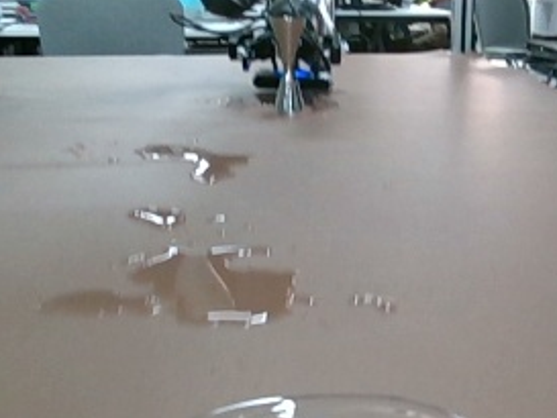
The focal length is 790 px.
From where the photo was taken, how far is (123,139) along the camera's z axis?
2.848 feet

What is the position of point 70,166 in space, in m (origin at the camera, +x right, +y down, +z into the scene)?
(-0.187, -0.039, 0.757)

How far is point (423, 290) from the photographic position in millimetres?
446

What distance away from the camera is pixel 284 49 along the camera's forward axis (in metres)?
1.025

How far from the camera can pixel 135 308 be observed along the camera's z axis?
0.436 m

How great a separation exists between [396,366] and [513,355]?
0.186 ft

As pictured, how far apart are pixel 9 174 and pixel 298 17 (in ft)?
1.511

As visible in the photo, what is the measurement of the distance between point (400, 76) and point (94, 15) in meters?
1.509

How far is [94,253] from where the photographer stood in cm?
52.2

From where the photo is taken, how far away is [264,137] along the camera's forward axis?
874 mm

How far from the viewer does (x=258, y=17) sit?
120.7 centimetres

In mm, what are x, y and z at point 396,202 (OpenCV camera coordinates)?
(95, -5, 621)

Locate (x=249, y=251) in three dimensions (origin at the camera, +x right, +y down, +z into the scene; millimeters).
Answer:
(-17, 28, 518)

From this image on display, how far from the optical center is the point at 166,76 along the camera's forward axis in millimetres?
1401

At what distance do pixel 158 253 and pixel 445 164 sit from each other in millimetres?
332

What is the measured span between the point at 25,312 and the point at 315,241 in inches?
7.36

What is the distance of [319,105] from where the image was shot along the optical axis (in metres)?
1.093

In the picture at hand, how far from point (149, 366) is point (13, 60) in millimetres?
1427
